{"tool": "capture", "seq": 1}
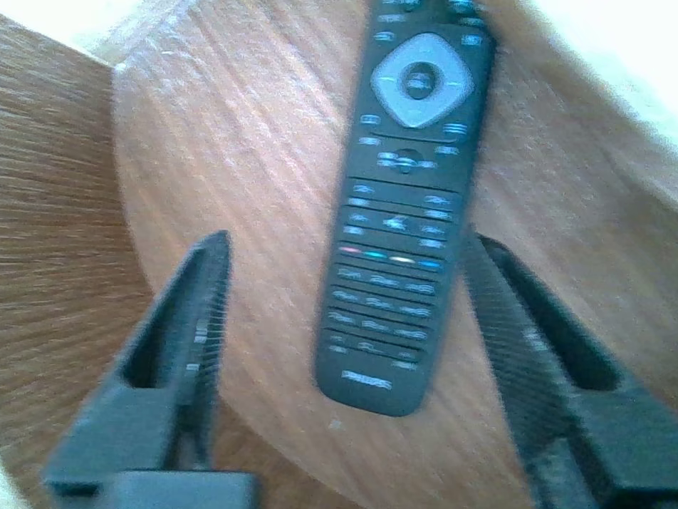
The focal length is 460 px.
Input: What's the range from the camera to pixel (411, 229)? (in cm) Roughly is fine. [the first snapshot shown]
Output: 18 centimetres
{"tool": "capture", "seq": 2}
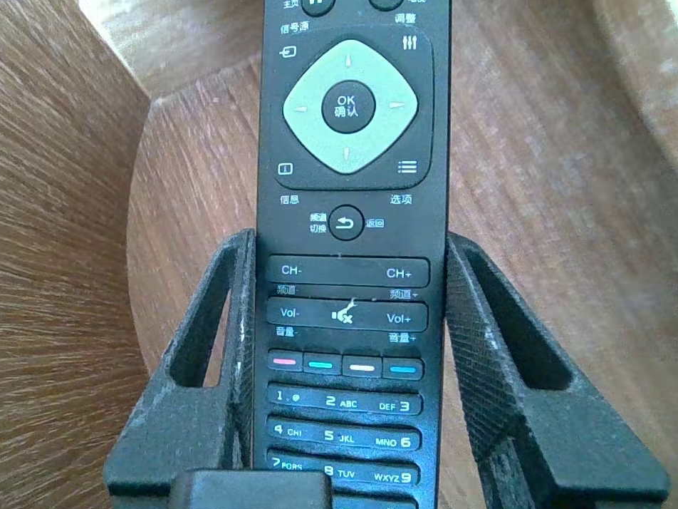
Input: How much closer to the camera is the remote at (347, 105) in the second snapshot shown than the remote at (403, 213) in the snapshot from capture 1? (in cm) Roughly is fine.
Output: 7 centimetres
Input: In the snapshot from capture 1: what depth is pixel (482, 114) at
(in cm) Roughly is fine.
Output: 17 centimetres
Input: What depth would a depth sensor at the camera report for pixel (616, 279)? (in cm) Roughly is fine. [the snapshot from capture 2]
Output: 20 centimetres
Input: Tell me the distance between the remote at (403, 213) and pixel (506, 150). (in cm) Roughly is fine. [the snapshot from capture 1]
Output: 5 centimetres
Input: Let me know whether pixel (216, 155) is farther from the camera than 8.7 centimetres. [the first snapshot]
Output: yep
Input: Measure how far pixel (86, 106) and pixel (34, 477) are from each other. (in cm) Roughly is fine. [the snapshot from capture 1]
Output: 16 centimetres
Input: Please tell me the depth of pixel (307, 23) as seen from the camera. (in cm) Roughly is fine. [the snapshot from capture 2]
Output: 11 centimetres
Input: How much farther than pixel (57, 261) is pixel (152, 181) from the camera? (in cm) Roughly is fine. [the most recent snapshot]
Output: 6 centimetres
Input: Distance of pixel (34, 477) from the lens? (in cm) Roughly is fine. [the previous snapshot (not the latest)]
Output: 13 centimetres
